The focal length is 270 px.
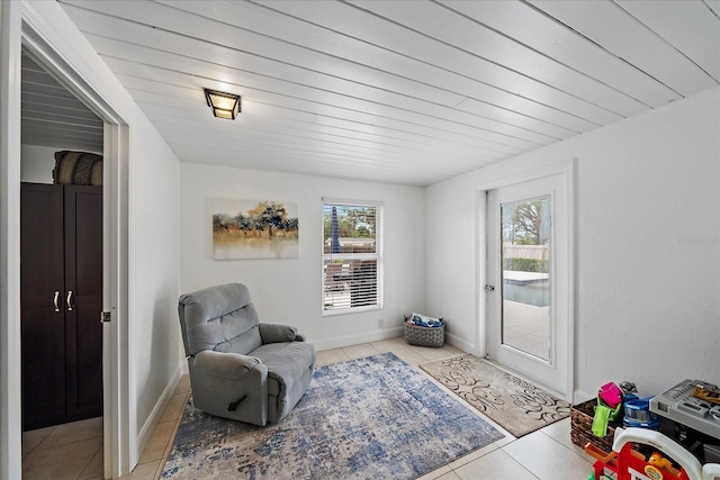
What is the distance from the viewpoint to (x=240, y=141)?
238 cm

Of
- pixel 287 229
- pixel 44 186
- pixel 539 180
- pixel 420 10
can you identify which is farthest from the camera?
pixel 287 229

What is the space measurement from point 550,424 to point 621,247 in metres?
1.43

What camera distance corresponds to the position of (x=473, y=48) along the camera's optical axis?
49.0 inches

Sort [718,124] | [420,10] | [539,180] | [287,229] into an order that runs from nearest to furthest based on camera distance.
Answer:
[420,10], [718,124], [539,180], [287,229]

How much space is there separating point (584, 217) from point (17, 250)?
321cm

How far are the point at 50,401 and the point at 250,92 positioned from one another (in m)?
2.70

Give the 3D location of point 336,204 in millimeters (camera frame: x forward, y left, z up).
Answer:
(3713, 312, 486)

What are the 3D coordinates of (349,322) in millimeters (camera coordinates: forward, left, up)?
(3758, 146, -1123)

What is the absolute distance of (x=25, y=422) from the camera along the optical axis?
2002mm

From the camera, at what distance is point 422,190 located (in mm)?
4262

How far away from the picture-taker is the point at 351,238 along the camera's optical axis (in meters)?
3.84

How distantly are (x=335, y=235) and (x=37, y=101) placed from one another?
2.75 metres

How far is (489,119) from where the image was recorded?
1968 millimetres

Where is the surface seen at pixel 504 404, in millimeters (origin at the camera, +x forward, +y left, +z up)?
(2344, -1233, -1400)

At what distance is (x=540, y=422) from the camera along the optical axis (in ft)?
6.93

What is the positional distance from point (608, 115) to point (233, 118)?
2575mm

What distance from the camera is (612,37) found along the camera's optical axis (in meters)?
1.19

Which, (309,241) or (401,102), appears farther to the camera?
(309,241)

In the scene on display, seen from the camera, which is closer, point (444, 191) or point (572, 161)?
point (572, 161)

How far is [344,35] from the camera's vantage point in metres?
1.17

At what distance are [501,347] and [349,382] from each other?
1.76 meters

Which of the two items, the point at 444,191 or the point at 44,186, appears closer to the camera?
the point at 44,186
